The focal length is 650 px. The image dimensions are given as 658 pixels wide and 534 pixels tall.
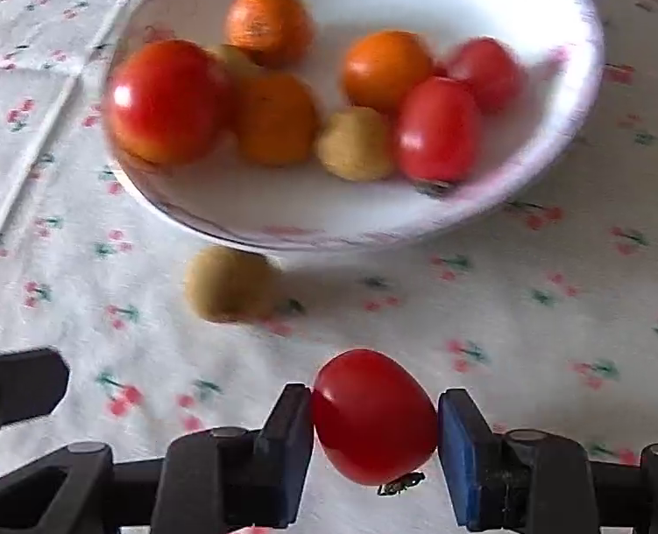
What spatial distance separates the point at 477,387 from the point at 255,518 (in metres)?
0.112

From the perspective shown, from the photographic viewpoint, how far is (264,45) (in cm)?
23.9

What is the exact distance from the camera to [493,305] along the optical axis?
204 mm

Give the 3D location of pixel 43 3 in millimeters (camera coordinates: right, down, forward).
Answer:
(-164, -148, 324)

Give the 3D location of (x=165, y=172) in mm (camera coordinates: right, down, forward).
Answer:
(-57, -33, 220)

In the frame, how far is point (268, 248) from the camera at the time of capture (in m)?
0.186

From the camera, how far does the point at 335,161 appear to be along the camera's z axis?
21.2 cm

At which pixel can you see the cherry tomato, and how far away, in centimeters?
(374, 417), 13.5 centimeters

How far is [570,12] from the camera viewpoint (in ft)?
0.702

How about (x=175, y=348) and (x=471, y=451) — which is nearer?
(x=471, y=451)

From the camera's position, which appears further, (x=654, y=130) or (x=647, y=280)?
(x=654, y=130)

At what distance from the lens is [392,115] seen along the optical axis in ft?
0.708

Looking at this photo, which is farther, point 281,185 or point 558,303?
point 281,185

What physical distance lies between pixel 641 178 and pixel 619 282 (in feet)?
0.143

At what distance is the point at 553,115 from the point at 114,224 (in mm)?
166

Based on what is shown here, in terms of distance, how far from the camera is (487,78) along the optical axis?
0.208 m

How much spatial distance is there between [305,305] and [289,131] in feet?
0.192

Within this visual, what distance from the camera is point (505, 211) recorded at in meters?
0.218
